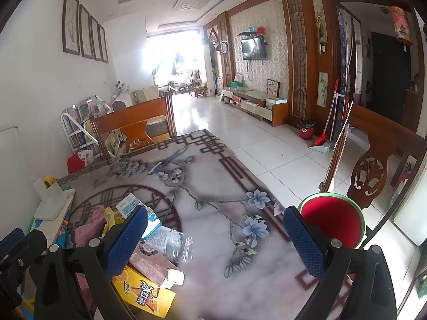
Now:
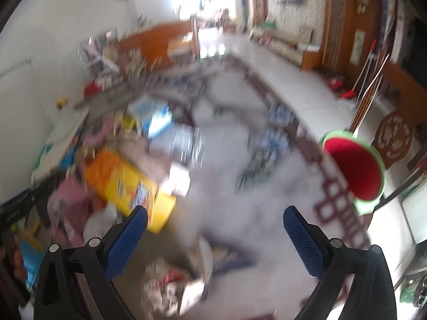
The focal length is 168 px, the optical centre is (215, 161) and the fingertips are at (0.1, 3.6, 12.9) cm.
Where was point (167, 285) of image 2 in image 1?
out of view
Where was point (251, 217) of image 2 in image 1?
[242, 297]
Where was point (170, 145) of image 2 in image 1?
[162, 245]
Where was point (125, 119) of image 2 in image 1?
[116, 216]
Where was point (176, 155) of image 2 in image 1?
[169, 255]
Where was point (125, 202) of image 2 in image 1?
[132, 300]
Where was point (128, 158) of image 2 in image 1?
[128, 261]
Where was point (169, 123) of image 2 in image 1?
[159, 225]
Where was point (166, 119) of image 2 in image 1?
[155, 223]
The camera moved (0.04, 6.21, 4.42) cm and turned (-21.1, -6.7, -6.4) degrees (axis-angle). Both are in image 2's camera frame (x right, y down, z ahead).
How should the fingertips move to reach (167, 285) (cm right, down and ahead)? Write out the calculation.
Match in image 1: out of view, so can't triangulate
Depth ≈ 13.9 cm
Right of the camera ≈ -5.2 cm
Down from the camera ≈ 13.4 cm
From the fingertips = (right, down, depth) − fingertips = (-5.2, 13.4, 13.9) − (0.1, 3.6, 12.9) = (-5.3, 9.8, 1.0) cm
Would the fingertips close on that exact spot? no
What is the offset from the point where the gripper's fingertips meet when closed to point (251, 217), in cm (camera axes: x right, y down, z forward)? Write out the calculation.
Match in image 1: (242, 297)
Lens distortion: too large to triangulate
Depth ≈ 23.2 cm
Right of the camera ≈ 5.2 cm
Down from the camera ≈ 8.2 cm
From the fingertips = (right, down, depth) − fingertips = (5.2, 8.2, 23.2) − (0.1, 3.6, 12.9) = (5.1, 4.6, 10.3) cm
Would the fingertips close on that exact spot? no
